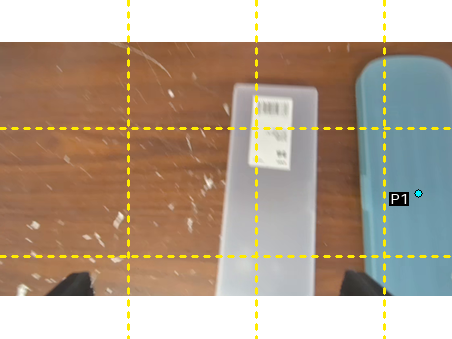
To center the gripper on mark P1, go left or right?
right

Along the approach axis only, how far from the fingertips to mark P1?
around 0.110 metres

